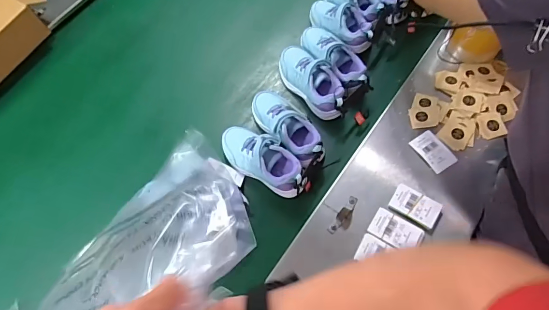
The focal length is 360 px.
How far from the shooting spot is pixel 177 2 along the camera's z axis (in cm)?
84.9

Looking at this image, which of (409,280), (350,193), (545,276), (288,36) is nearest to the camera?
(545,276)

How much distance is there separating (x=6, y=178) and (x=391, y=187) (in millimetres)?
754

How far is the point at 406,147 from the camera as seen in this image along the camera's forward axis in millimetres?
677

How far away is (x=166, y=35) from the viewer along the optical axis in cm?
80.8

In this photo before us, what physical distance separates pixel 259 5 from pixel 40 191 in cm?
62.8

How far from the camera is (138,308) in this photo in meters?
0.246

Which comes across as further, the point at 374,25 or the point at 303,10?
the point at 303,10

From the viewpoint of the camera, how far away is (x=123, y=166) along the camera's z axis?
751mm

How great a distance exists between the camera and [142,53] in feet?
2.536

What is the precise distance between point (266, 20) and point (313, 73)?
23.4cm

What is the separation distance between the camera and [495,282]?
0.236 metres

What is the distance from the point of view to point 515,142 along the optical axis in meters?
0.538

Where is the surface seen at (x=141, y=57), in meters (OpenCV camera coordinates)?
(-0.284, -0.208, 0.771)

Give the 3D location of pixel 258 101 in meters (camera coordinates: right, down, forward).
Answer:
(-0.031, -0.105, 0.708)

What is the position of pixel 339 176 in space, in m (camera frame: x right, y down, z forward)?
(0.119, 0.039, 0.667)

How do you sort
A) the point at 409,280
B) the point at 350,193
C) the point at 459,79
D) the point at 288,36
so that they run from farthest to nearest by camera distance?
the point at 288,36 > the point at 459,79 > the point at 350,193 > the point at 409,280

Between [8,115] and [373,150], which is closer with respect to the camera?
[373,150]

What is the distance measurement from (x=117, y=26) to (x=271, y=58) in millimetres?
344

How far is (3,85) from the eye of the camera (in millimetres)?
759

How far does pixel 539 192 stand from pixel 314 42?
1.565 ft

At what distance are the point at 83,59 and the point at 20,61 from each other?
14.6 cm

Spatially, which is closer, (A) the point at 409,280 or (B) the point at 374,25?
(A) the point at 409,280
